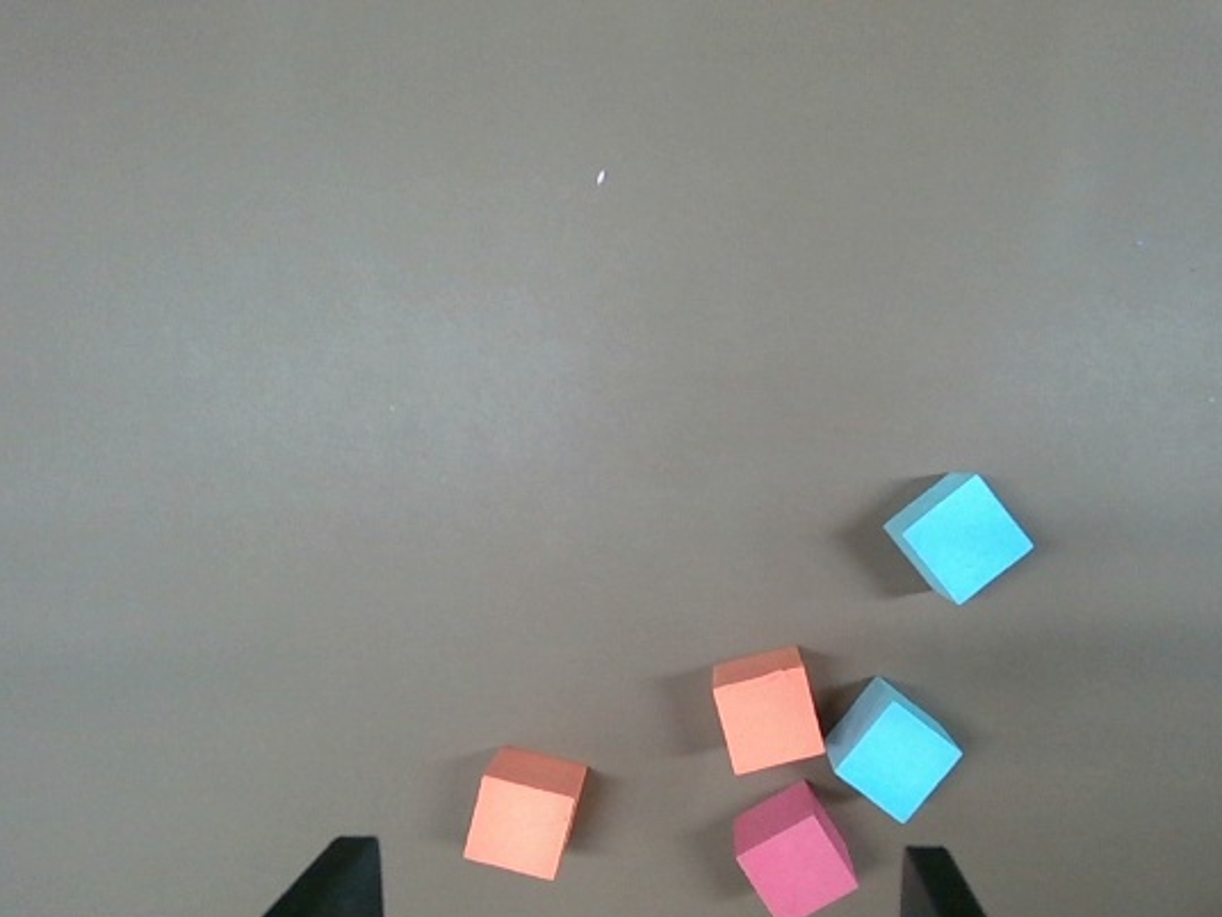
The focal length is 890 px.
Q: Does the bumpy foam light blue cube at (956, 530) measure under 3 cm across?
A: nope
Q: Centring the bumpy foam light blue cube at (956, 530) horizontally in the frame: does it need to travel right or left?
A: left
